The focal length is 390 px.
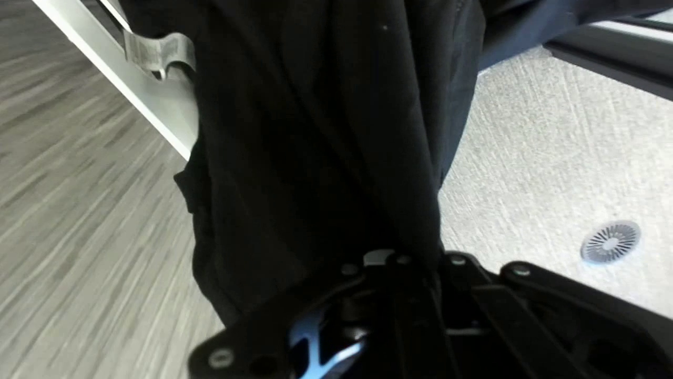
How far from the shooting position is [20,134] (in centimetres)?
45.1

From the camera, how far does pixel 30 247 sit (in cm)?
40.1

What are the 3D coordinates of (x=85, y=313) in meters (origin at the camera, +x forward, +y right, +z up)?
(0.424, -0.277, -0.134)

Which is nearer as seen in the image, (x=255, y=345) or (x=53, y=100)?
(x=255, y=345)

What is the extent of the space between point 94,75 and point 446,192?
104.9cm

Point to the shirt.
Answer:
(325, 132)

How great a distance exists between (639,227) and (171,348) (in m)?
1.651

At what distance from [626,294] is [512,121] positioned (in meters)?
1.045

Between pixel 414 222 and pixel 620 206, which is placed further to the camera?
pixel 620 206

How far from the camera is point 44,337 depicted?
37.3 cm

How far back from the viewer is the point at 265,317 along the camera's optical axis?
0.320ft

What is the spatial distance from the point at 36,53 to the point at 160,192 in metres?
0.250

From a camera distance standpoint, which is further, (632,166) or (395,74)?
(632,166)

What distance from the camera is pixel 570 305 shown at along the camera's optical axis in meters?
0.105

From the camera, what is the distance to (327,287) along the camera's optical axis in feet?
0.363

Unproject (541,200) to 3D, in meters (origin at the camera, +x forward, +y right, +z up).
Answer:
(1.364, 0.719, -0.033)

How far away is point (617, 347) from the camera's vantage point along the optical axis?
3.82 inches

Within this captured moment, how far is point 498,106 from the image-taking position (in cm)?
117.3
